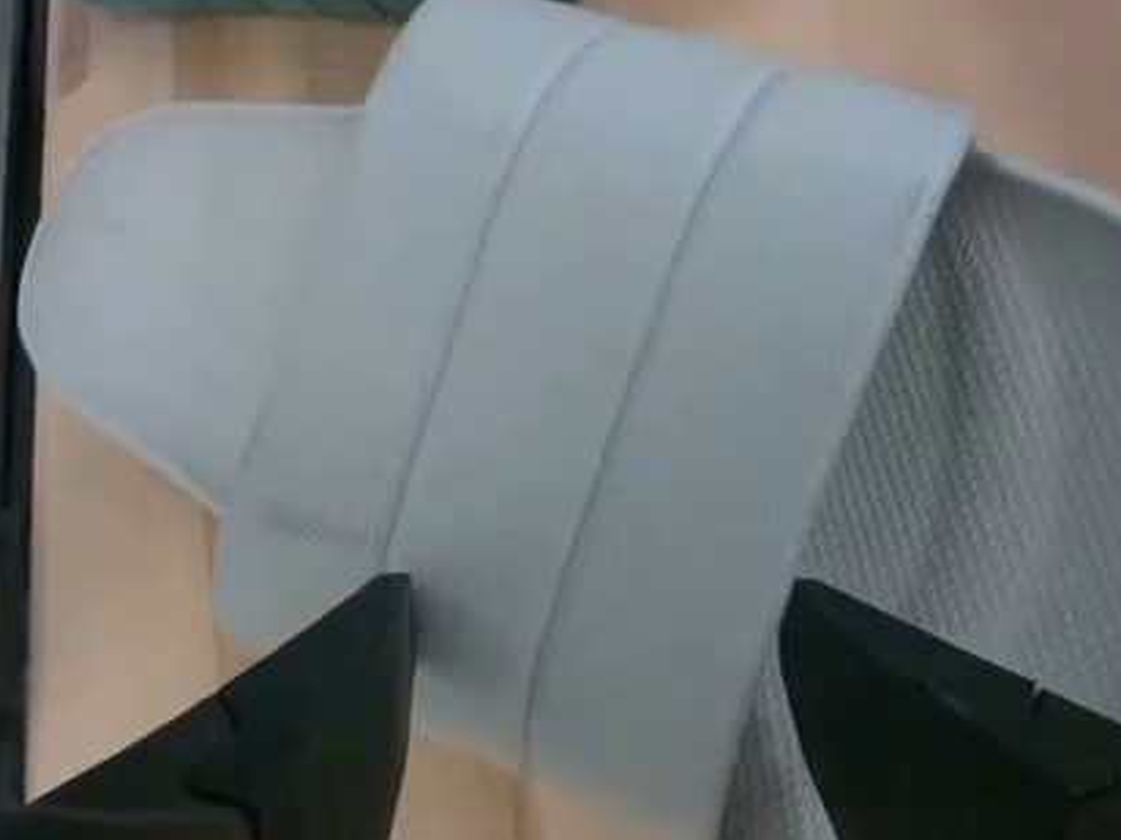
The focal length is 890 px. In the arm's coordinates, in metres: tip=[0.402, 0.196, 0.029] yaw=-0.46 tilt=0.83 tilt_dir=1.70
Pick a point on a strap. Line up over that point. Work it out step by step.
Strap: pixel (568, 664)
Going straight down, the gripper lands at: (619, 614)
Offset right in the picture ≈ 0.001 m
Offset up in the picture ≈ -0.007 m
Picture right, in the arm's axes = (cos(yaw), sin(yaw)) = (cos(-0.46), sin(-0.46)) = (0.896, -0.444)
Picture up, in the arm's axes = (-sin(yaw), cos(yaw)) = (0.444, 0.896)
Move = offset right × picture right + offset up × picture up = 0.001 × (0.896, -0.444) + (-0.007) × (0.444, 0.896) = (-0.002, -0.007) m
Target = tip + move = (0.402, 0.196) + (-0.002, -0.007) = (0.400, 0.189) m
Length of the move = √((-0.002)² + (-0.007)²) = 0.007 m
Lined up already (within 0.02 m)? 0.007 < 0.02, so yes
